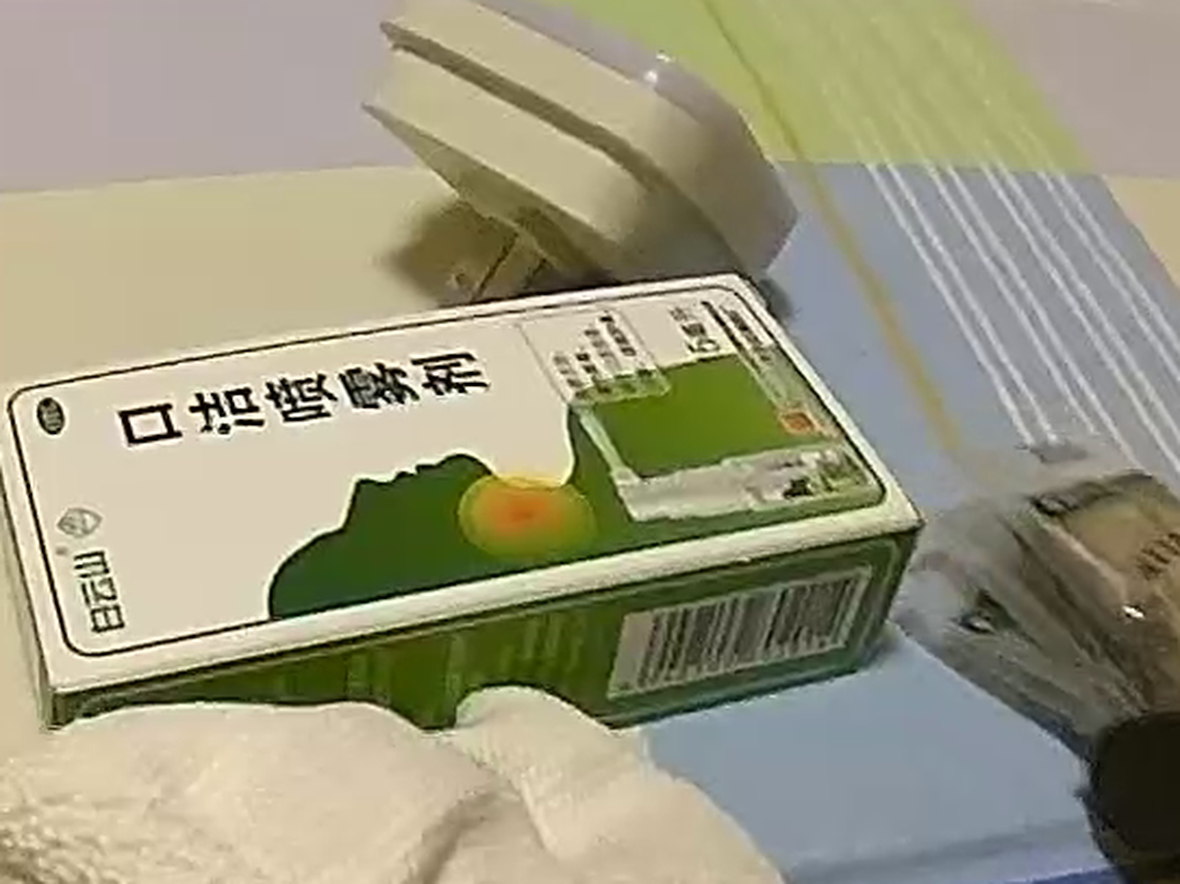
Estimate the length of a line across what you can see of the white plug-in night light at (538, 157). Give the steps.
True size ~ 6.8 cm
Opposite edges: (381, 85), (769, 264)
Size in pixels = sqrt((769 - 381)**2 + (264 - 85)**2) = 427 px
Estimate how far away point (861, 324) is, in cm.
28.1
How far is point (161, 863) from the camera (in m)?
0.14
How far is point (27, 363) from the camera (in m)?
0.26
